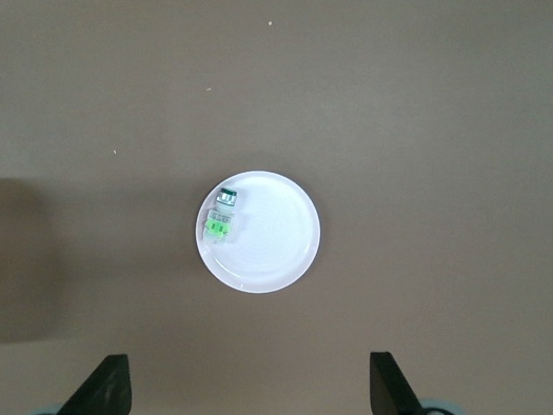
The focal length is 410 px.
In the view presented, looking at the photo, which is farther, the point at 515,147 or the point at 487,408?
the point at 487,408

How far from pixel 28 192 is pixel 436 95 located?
62.9 centimetres

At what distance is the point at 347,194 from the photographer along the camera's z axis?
0.621 m

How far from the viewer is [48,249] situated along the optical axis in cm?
62.4

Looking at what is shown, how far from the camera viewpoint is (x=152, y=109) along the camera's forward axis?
0.601 metres

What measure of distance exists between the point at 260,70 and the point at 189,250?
29.1 cm

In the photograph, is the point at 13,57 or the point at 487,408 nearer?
the point at 13,57

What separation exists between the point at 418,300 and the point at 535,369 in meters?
0.235

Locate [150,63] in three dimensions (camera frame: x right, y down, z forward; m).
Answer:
(-0.184, -0.209, 0.592)

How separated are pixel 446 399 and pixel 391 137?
0.442m

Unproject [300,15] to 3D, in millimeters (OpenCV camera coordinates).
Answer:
(35, -277, 588)

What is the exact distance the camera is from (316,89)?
23.68 inches

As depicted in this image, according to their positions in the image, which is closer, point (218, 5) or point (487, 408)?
point (218, 5)

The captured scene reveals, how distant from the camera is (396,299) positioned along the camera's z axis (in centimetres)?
64.4

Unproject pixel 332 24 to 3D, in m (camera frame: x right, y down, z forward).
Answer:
(0.081, -0.264, 0.590)

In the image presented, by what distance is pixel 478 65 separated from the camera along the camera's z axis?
601 millimetres

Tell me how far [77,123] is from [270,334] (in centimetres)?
43.5

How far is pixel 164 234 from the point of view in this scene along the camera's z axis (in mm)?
624

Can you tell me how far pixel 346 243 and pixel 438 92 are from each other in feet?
0.871

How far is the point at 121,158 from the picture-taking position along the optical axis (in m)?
0.609

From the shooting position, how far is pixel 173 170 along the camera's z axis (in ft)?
2.009
